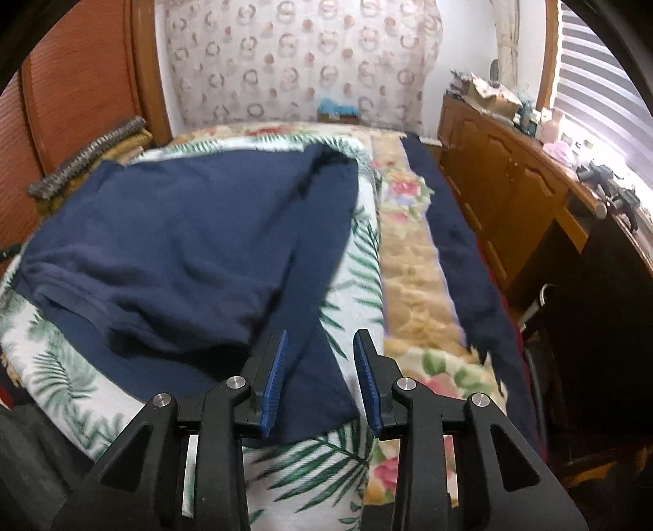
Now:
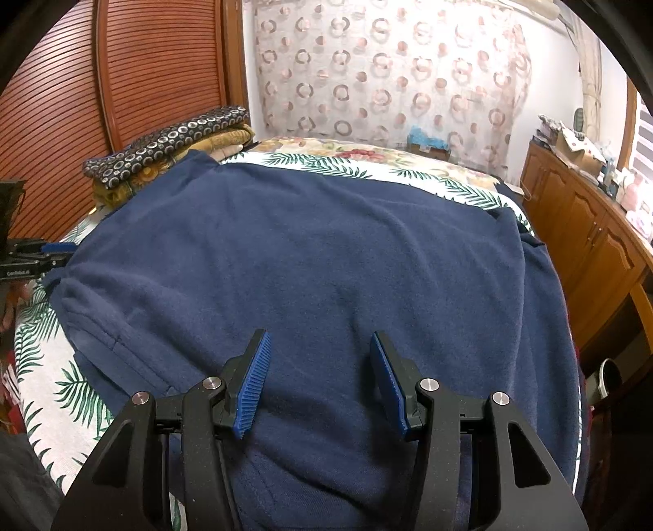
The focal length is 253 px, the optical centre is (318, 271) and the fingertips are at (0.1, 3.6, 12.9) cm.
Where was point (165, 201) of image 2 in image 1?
[88, 201]
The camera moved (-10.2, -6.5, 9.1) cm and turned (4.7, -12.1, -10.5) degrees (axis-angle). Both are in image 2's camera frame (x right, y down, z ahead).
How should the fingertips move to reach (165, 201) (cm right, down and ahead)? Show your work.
Match in image 1: (88, 201)
Lens distortion: too large to triangulate
Depth ≈ 24.5 cm
Right of the camera ≈ -17.7 cm
Down from the camera ≈ -8.0 cm
From the fingertips = (right, down, depth) - fingertips = (-17.7, -8.0, 24.5) - (0.1, 3.6, 12.9) = (-17.8, -11.6, 11.6) cm
Between the fingers? no
